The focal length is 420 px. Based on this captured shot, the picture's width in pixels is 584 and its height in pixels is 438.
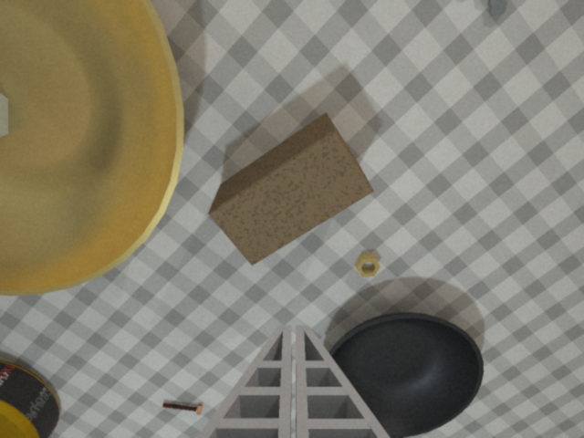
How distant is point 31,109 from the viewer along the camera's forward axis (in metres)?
0.215

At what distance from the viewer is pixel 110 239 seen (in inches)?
8.53

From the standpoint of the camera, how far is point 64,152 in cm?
22.5

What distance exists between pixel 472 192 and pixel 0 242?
0.870 ft

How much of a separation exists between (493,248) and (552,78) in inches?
3.98

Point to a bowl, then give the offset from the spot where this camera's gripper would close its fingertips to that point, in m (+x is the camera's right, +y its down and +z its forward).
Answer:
(411,370), offset (0.083, 0.075, 0.188)

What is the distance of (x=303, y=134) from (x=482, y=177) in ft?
0.356

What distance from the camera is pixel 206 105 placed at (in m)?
0.220

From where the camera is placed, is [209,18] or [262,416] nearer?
[262,416]

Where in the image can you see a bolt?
(183, 407)

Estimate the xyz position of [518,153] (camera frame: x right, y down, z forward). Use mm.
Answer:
(127, -37, 233)

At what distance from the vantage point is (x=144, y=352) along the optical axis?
0.945 feet

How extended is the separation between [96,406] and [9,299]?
0.336ft

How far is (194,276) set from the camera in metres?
0.263

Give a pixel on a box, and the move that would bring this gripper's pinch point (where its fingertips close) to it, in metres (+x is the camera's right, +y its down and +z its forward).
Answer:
[289,191], offset (-0.001, -0.044, 0.089)

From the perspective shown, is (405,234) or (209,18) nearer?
(209,18)

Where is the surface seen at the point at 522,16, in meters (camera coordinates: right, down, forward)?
(0.113, -0.099, 0.204)

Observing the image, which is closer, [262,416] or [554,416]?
[262,416]

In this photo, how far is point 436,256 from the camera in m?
0.260

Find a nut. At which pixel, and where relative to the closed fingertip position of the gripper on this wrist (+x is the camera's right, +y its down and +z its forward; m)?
(368, 270), offset (0.047, 0.001, 0.154)

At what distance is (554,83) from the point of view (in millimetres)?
218
